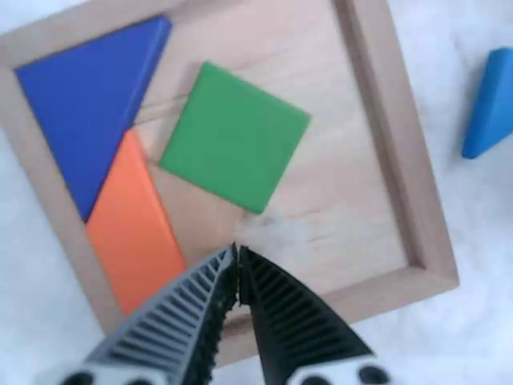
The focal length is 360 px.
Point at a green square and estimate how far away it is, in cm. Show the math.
Location: (234, 136)
Endpoints: (181, 112), (286, 164)
Size in the image = √((286 - 181)² + (164 - 112)²) = 117 px
Physical size ≈ 3.8 cm
Depth = focal length · physical size / size in the image = 360 · 3.8 / 117 = 11.7 cm
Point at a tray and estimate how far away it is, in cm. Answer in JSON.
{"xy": [385, 119], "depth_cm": 11.6}
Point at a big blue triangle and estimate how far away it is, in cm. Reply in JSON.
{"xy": [88, 96], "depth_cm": 11.4}
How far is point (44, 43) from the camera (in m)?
0.111
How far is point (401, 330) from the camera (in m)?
0.145
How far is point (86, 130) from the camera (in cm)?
11.6
